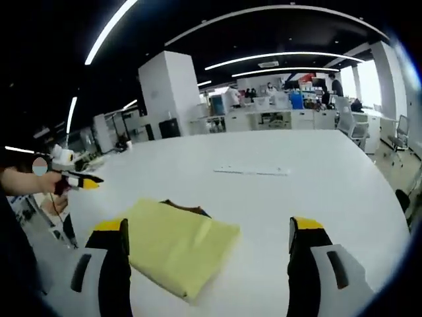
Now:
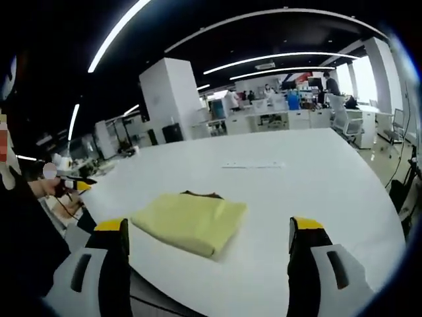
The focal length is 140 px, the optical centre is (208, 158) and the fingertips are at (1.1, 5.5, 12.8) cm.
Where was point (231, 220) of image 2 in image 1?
[217, 249]
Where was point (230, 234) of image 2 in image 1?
[213, 272]
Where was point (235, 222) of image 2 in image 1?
[222, 253]
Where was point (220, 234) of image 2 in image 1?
[199, 270]
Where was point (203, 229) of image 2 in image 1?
[177, 258]
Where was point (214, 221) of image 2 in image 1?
[194, 247]
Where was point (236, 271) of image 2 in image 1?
out of view
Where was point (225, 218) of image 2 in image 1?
[209, 244]
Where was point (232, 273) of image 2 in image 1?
out of view
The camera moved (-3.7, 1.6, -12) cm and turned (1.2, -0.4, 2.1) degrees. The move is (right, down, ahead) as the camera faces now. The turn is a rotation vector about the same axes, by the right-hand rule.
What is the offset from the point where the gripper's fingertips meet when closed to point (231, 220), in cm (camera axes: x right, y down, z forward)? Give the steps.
Match in image 1: (217, 249)
Lens distortion: too large to triangulate
Depth by eye ≈ 34.6 cm
Right of the camera ≈ 6.1 cm
Down from the camera ≈ 16.6 cm
From the fingertips = (right, down, depth) - fingertips = (6.1, 16.6, 34.6) - (1.1, 5.5, 12.8) = (5.0, 11.1, 21.8) cm
Is that point where the fingertips would close? no
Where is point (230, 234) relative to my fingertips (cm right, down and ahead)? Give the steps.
Match in image 1: (213, 272)
Lens distortion: too large to triangulate
Depth by eye ≈ 30.4 cm
Right of the camera ≈ 5.4 cm
Down from the camera ≈ 18.6 cm
From the fingertips = (right, down, depth) - fingertips = (5.4, 18.6, 30.4) - (1.1, 5.5, 12.8) = (4.3, 13.1, 17.6) cm
Is that point where the fingertips would close? no
